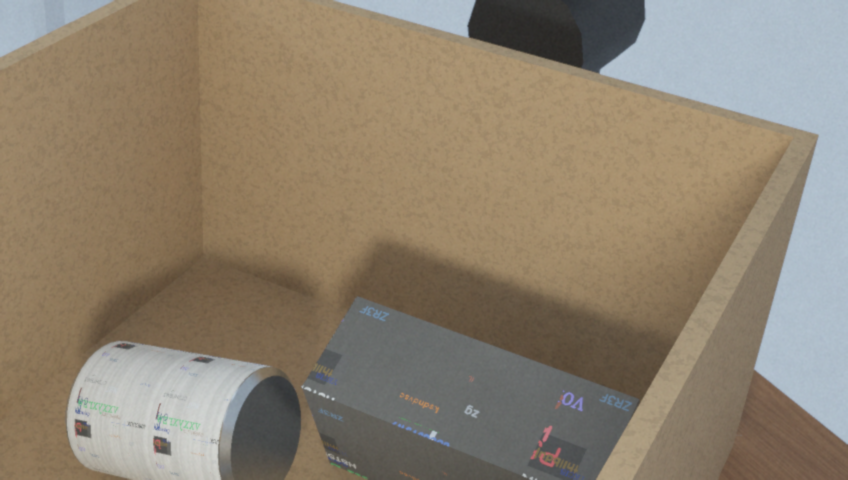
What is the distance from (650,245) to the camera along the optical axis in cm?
74.4

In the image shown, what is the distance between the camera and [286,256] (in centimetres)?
88.2

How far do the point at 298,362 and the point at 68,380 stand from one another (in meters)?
0.14

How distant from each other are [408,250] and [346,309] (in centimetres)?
7.8

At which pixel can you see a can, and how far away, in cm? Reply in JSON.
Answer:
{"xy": [181, 416], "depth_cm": 66.1}

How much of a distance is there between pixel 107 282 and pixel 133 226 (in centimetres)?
4.0

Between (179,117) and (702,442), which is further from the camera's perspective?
(179,117)

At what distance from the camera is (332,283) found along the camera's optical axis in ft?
2.87

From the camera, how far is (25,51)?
68.9 centimetres

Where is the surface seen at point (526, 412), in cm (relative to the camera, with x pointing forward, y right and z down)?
(65.8, 5.3, 8.9)

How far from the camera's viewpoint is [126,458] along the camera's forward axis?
0.68 meters

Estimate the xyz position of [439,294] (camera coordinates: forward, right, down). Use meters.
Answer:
(0.835, 0.010, 0.036)

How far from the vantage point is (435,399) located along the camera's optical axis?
0.67m

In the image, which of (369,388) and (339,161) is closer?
(369,388)

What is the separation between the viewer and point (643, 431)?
1.534ft

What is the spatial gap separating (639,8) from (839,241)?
6.720 ft

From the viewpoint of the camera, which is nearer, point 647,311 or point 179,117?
point 647,311

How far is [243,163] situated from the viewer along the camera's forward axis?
0.86 metres
